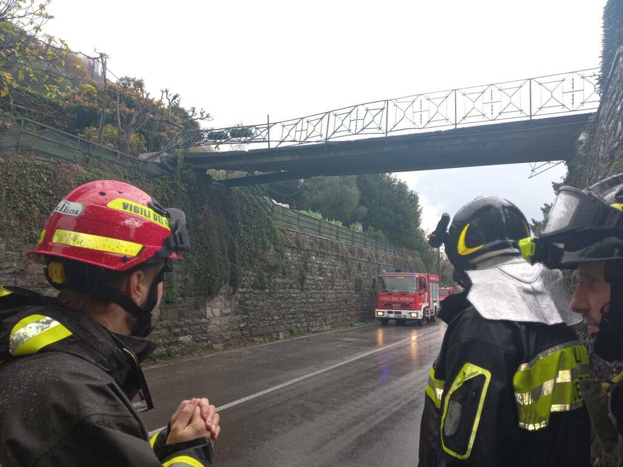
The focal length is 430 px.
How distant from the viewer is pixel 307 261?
19.6m

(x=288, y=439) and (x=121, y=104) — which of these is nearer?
(x=288, y=439)

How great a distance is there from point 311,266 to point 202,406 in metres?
18.5

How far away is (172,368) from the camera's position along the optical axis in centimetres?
992

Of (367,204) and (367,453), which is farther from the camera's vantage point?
(367,204)

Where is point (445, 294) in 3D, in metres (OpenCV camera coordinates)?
(11.07, 5.02, 35.56)

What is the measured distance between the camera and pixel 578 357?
5.57 ft

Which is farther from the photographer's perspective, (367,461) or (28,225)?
(28,225)

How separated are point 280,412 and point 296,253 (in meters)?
12.8

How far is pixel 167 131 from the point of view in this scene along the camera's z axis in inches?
803

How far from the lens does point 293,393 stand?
24.4 ft

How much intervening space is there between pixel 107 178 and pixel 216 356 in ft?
17.9

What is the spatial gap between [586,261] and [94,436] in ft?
5.16

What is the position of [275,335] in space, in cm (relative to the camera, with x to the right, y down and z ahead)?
(-138, 388, 1634)

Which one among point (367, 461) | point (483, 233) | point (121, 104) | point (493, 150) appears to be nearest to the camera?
point (483, 233)

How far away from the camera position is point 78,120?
19219mm

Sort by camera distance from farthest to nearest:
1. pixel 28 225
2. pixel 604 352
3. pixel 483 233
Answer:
1. pixel 28 225
2. pixel 483 233
3. pixel 604 352

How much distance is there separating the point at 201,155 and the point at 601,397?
1335 cm

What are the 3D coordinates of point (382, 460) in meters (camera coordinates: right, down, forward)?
(0.77, 2.44, 4.61)

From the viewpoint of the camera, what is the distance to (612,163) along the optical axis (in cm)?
394

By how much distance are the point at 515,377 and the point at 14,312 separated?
5.66 feet

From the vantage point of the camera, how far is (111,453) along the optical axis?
112 centimetres

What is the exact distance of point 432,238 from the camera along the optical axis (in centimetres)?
259
